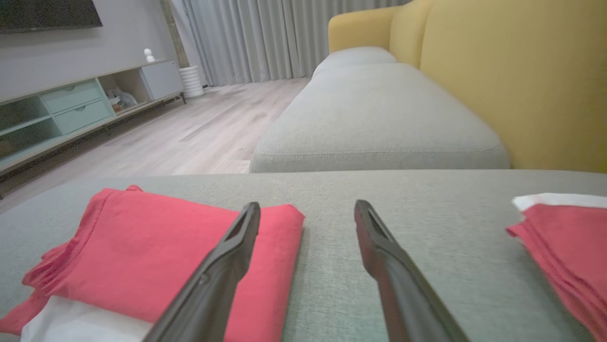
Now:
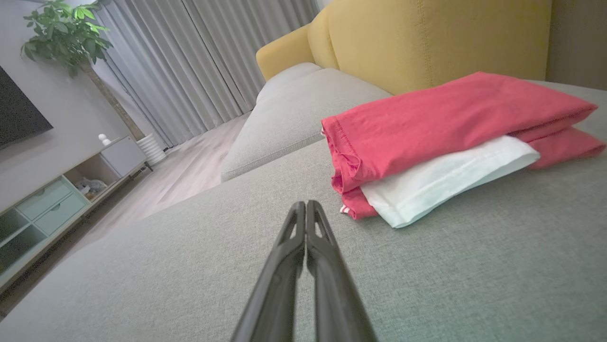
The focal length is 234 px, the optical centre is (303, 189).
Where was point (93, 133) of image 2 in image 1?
[139, 45]
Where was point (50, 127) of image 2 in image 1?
[99, 24]
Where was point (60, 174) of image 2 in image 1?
[94, 76]
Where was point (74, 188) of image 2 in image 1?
[104, 95]
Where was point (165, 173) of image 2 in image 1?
[197, 111]
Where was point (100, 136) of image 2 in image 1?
[146, 50]
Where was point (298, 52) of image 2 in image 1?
[374, 32]
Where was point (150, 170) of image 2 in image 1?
[183, 102]
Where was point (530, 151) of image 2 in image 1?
out of view
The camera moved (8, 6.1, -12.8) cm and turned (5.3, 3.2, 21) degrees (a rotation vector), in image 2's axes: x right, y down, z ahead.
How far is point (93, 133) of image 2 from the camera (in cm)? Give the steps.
Same point in image 1: (139, 45)
Lens distortion: too large to triangulate
Estimated depth ≈ 261.4 cm
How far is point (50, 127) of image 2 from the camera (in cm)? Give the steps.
Same point in image 1: (99, 24)
Lens distortion: too large to triangulate
Estimated depth ≈ 210.5 cm
